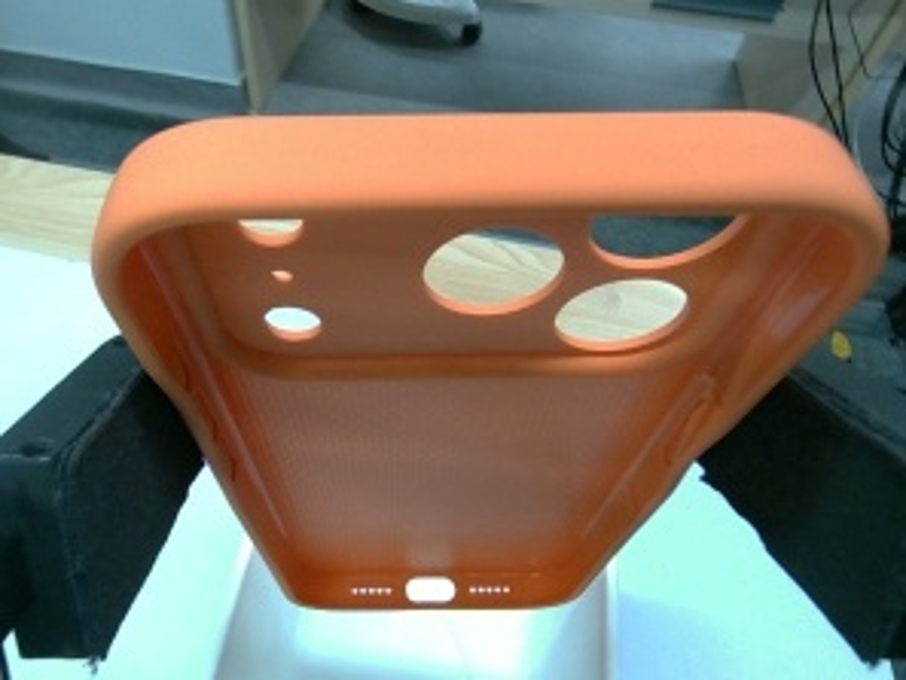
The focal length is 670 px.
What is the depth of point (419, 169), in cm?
5.5
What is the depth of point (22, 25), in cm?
143.2
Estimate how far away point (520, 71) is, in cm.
165.3
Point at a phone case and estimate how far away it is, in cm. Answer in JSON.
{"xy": [465, 407], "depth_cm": 9.0}
